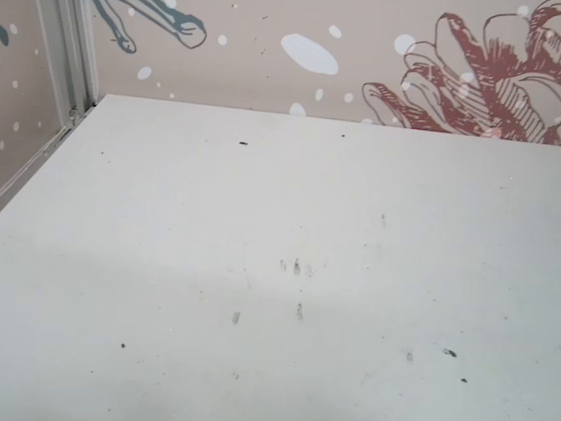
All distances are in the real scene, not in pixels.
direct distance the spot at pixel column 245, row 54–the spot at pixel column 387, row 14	14.2 centimeters
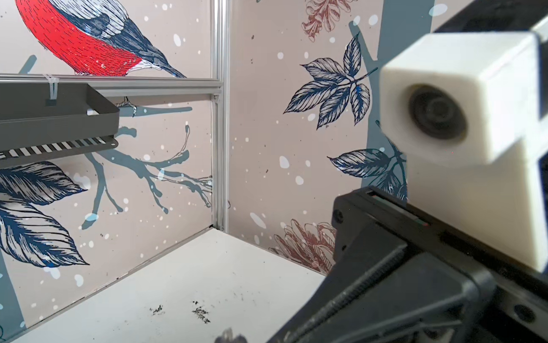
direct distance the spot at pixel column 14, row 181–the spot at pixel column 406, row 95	61.6 centimeters
